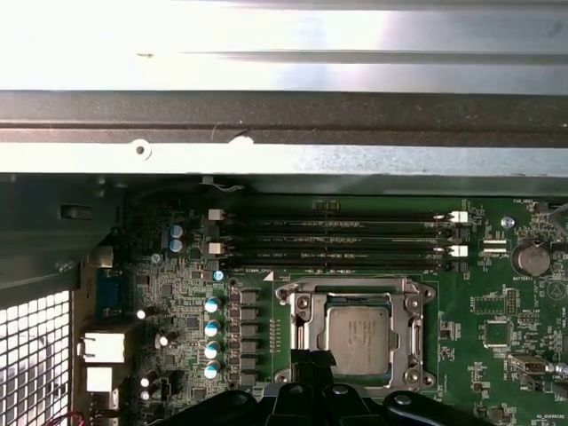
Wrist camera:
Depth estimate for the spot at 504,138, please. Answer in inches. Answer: 3.1
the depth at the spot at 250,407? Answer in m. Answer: 0.097
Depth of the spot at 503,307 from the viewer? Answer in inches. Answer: 8.9
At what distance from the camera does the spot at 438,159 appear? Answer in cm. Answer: 7.9
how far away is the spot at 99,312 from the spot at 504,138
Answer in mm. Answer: 225
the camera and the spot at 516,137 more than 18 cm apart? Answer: no
